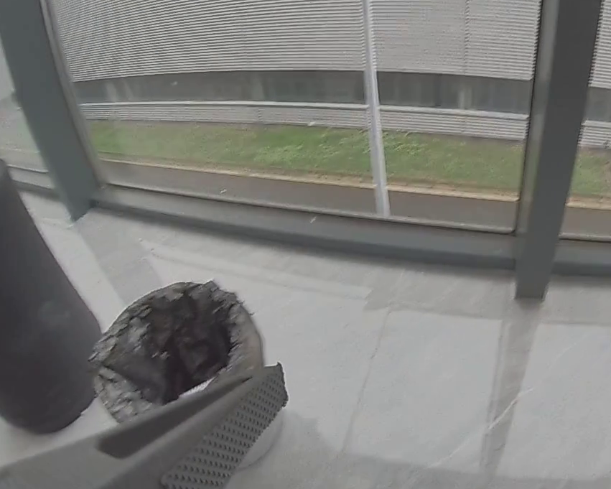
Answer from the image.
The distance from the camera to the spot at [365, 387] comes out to 67.1 cm.
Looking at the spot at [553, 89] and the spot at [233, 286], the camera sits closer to the spot at [553, 89].
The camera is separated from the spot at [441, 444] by 55.3 cm.
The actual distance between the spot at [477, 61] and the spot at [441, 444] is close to 67.1 cm.
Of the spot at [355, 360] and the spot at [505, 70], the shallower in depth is the spot at [505, 70].
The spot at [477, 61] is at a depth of 57.9 cm.
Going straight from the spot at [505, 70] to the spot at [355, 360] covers 61.8 cm.
